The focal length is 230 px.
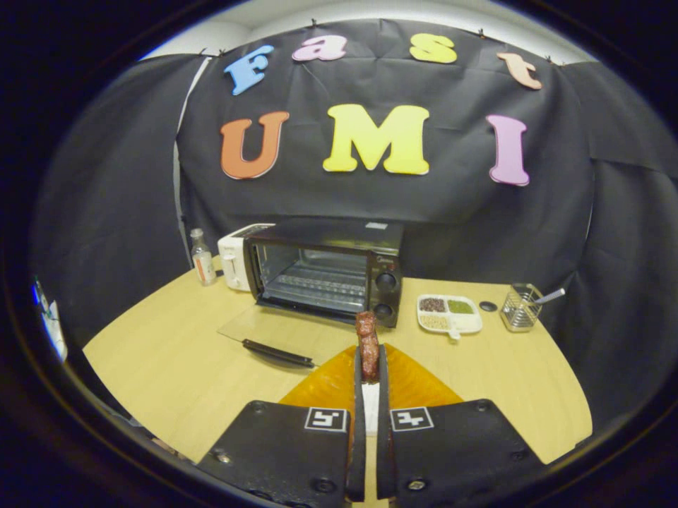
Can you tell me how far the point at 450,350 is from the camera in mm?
378

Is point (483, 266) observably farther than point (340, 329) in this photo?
Yes

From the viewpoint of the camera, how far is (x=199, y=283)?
63.7cm

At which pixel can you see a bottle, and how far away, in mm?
[201,257], 588 mm

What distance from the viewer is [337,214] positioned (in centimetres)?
77.2

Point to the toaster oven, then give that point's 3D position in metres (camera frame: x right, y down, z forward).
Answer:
[327, 271], at (-0.033, 0.058, 0.637)

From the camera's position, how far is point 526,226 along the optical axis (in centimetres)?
60.8

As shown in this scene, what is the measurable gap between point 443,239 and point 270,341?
635mm

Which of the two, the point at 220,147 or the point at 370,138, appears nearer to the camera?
the point at 370,138

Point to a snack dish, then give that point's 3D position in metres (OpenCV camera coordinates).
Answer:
[449, 314], at (0.259, 0.167, 0.477)

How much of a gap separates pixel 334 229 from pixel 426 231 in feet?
1.163

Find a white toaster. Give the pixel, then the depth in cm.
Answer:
[235, 262], 55.8 cm

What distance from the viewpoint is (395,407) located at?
6.4cm

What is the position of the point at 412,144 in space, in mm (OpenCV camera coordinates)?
(225, -417, 636)

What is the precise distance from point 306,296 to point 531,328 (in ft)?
1.889

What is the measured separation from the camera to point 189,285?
0.624 m

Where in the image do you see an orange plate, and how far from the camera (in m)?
(408, 384), 0.081 m

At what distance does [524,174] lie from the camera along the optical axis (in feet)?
1.772

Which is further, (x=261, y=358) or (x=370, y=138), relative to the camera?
(x=370, y=138)

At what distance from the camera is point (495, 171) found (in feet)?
1.883

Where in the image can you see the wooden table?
(182, 367)

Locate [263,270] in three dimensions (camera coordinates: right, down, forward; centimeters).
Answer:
(-18.3, 4.4, 52.2)

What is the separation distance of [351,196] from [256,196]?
0.369 m
